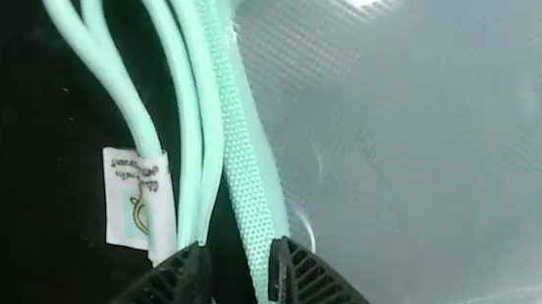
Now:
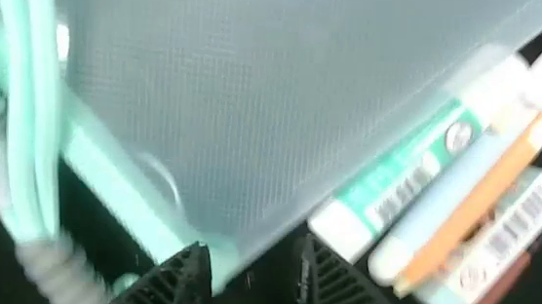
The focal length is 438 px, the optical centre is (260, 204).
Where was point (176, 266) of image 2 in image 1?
on the gripper
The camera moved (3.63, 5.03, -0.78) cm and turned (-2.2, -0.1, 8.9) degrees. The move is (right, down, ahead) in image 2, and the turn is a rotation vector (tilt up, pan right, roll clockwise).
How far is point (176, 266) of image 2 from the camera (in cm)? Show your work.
Same point in image 1: it moves with the camera, so can't triangulate
Depth by eye ≈ 11.9 cm
